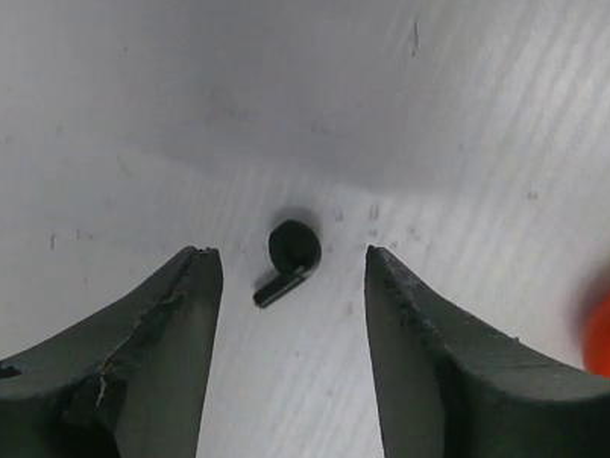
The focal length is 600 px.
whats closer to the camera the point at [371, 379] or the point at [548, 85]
point at [548, 85]
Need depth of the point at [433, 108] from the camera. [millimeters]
156
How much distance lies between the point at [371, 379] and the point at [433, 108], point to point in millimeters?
94
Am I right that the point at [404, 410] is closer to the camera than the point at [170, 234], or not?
Yes
